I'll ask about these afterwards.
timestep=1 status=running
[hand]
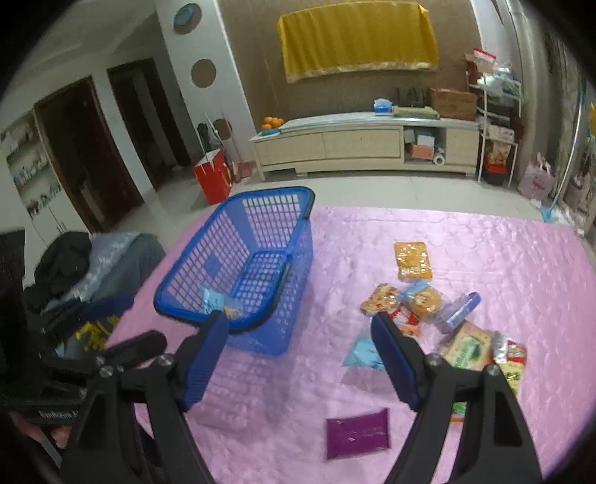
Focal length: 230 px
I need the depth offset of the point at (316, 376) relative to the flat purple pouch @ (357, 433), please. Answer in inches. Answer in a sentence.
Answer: Relative to the flat purple pouch @ (357, 433), the point at (316, 376) is further back by 2.7 in.
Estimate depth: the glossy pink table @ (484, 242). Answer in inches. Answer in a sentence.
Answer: From the viewpoint of this photo, the glossy pink table @ (484, 242) is 13.3 in away.
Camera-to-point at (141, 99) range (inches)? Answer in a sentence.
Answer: In camera coordinates, the point at (141, 99) has a depth of 97.2 in.
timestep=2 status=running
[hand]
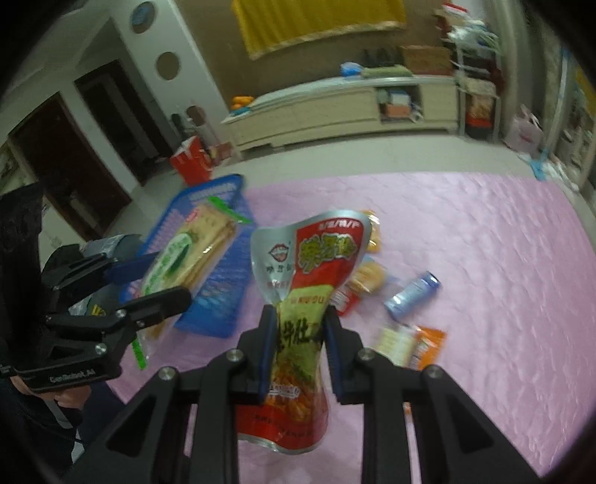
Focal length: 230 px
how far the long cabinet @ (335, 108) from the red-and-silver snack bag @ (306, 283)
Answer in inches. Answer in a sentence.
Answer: The direct distance between the long cabinet @ (335, 108) and the red-and-silver snack bag @ (306, 283) works out to 59.0 in.
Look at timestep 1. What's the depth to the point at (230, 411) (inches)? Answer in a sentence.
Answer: Looking through the camera, the point at (230, 411) is about 9.4 in away.
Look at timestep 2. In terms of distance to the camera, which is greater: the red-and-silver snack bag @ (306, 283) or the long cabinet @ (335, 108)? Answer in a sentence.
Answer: Out of the red-and-silver snack bag @ (306, 283) and the long cabinet @ (335, 108), the one further from the camera is the long cabinet.
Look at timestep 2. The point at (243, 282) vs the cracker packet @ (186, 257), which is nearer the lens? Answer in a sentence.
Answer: Comparing the point at (243, 282) with the cracker packet @ (186, 257), the nearer to the camera is the cracker packet @ (186, 257).
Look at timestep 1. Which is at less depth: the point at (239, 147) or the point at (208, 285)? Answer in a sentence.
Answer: Out of the point at (239, 147) and the point at (208, 285), closest to the camera is the point at (208, 285).
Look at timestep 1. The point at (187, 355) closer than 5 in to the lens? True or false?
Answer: true
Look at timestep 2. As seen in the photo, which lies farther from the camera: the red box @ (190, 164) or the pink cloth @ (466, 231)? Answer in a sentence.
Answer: Seen from the camera, of the red box @ (190, 164) and the pink cloth @ (466, 231) the further one is the red box.
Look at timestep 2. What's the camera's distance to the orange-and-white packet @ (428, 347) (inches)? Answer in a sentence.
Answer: The camera's distance to the orange-and-white packet @ (428, 347) comes out to 8.1 in.
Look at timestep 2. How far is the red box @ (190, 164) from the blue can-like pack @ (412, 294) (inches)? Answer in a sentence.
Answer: The distance of the red box @ (190, 164) from the blue can-like pack @ (412, 294) is about 66.9 in.
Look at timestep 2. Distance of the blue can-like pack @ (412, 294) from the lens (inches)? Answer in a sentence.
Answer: Relative to the camera, the blue can-like pack @ (412, 294) sits at a depth of 9.9 in.
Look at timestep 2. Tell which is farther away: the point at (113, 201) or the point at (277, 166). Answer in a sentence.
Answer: For the point at (113, 201) versus the point at (277, 166), the deeper object is the point at (113, 201).
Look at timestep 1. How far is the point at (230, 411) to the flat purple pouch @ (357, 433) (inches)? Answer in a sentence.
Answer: As the crow flies, the point at (230, 411) to the flat purple pouch @ (357, 433) is 6.5 in.
